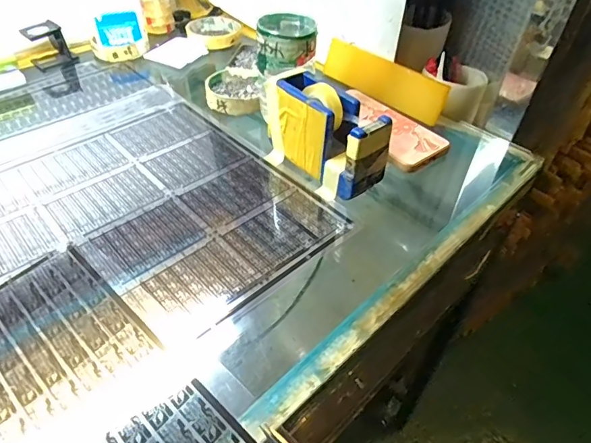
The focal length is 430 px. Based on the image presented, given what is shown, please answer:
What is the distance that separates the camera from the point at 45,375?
11.45 inches

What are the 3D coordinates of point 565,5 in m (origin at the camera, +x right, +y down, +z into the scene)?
(0.260, -0.208, 0.417)

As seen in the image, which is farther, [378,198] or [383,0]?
[378,198]

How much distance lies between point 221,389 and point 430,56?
1.687 ft

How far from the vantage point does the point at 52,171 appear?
1.474ft

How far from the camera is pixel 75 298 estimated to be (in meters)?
0.331

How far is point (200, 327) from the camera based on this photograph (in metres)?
0.318

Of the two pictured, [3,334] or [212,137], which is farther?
[212,137]

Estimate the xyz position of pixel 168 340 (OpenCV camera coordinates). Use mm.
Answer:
(-90, 84, 307)

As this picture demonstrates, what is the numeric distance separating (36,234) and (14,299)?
0.236 ft

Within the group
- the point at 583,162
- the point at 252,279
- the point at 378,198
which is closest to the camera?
the point at 252,279

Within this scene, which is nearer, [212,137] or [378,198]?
[212,137]

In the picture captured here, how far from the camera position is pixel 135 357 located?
295 millimetres

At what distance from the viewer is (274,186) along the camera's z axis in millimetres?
443

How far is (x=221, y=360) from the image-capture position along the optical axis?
30.0 centimetres

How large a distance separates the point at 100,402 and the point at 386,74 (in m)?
0.489

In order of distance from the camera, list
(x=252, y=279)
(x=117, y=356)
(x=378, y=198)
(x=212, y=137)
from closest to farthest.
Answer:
(x=117, y=356)
(x=252, y=279)
(x=212, y=137)
(x=378, y=198)

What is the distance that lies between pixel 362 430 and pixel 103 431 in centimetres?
91.5

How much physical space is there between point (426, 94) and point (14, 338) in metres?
0.494

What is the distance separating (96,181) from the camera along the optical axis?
0.438 metres

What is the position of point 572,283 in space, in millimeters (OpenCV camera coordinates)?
(785, 175, 1227)

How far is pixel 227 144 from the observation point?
0.494 metres

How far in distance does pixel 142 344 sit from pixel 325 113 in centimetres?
24.6
